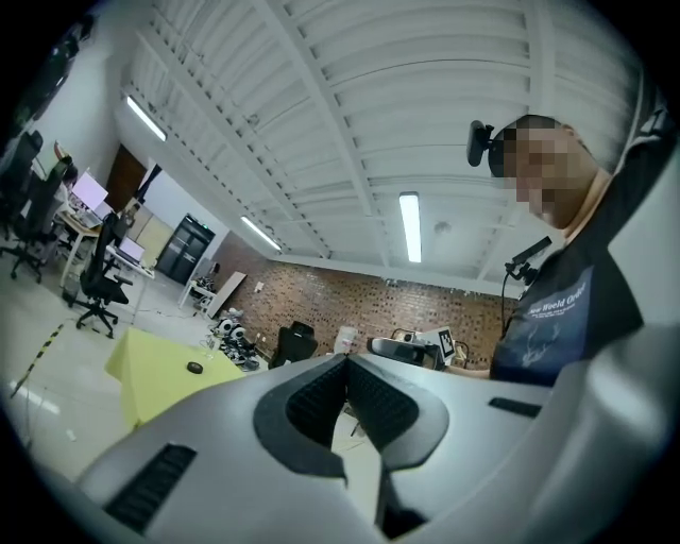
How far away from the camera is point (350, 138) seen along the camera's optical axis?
1.322 meters

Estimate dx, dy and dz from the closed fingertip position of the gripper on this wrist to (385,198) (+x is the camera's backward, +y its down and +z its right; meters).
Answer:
(-1.818, -1.038, 0.554)

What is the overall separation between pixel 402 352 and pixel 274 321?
12.513ft

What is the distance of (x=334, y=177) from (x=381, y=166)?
0.656m

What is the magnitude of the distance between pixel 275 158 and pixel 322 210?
3.568 feet

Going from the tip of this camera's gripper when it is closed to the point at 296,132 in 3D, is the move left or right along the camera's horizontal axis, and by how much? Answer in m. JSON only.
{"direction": "left", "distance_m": 0.519}

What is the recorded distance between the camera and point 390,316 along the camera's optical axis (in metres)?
2.596

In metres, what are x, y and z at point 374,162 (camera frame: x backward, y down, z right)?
(-1.534, -1.231, 0.359)

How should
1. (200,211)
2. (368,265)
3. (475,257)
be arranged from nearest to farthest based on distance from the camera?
(475,257) < (368,265) < (200,211)

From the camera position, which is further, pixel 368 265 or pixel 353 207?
pixel 368 265

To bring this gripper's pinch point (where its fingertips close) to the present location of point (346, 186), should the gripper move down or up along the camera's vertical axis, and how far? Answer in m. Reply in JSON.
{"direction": "up", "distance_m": 1.218}

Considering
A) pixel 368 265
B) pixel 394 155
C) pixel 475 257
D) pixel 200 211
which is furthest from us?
pixel 200 211

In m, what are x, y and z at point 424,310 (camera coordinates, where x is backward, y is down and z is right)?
(-2.404, 0.600, 1.342)

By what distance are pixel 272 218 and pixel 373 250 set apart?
2331 millimetres

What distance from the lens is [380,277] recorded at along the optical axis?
301.6 centimetres

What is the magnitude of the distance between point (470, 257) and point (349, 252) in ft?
7.802

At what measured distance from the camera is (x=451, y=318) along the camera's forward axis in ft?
7.134

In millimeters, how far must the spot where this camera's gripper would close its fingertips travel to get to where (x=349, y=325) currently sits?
2842

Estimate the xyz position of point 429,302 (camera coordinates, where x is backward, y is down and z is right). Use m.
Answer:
(-2.428, 0.468, 1.448)

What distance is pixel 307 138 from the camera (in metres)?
1.492

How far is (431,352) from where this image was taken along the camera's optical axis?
248mm

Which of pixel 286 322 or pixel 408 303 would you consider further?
pixel 286 322

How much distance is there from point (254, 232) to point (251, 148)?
8.463 feet

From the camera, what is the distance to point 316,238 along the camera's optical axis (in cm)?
336.6

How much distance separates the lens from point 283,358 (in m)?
1.812

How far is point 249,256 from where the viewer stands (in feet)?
17.576

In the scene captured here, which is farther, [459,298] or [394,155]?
[459,298]
